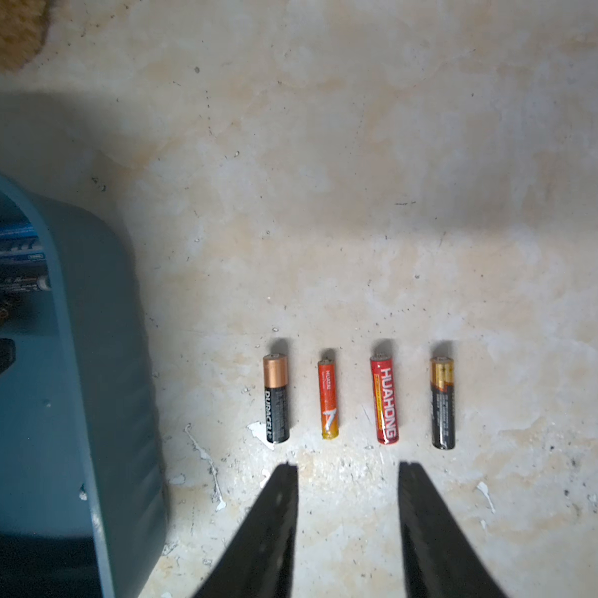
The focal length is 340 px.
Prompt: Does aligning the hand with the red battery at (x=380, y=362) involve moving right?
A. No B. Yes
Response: B.

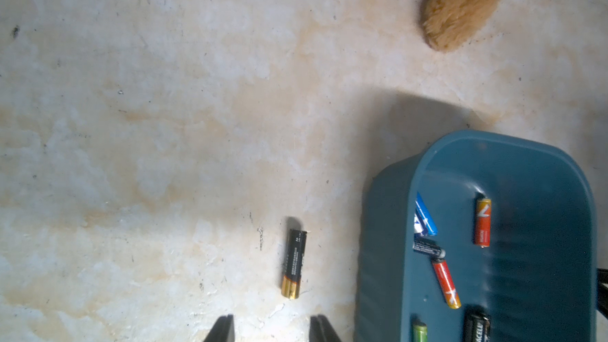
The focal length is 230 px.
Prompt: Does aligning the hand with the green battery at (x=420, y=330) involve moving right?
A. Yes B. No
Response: A.

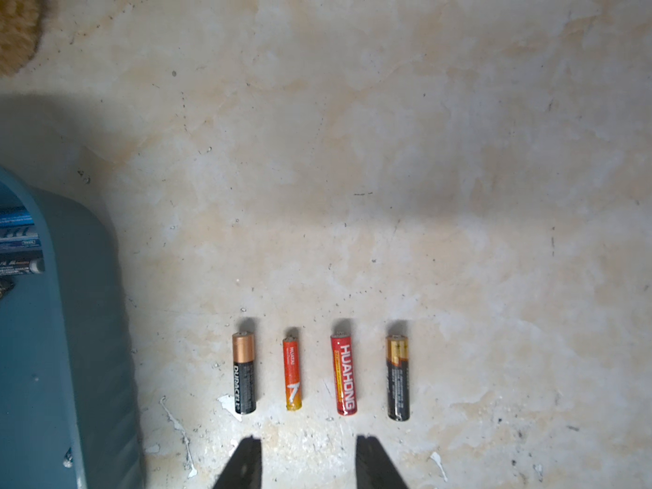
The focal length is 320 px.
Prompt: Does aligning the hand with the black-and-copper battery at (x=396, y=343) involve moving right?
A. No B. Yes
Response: B.

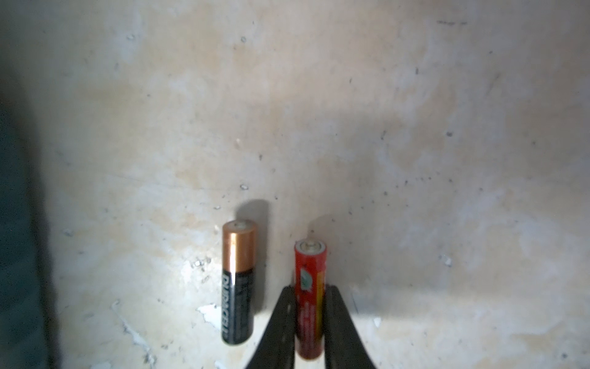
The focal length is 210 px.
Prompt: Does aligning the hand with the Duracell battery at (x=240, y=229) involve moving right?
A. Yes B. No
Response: B.

